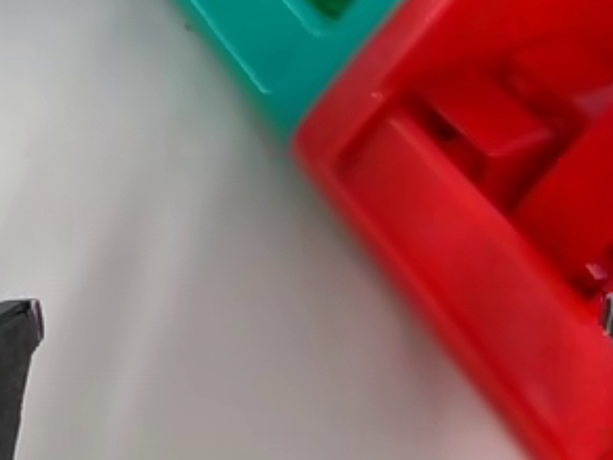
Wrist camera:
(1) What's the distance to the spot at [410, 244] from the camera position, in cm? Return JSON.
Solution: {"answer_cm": 19.2}
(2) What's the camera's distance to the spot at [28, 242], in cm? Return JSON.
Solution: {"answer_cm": 22.0}
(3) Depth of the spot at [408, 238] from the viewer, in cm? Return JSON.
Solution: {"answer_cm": 19.3}
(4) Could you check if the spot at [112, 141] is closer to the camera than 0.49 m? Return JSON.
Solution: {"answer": true}
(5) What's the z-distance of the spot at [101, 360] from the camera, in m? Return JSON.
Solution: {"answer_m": 0.196}
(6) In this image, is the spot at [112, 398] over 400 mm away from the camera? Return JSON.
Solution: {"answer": false}
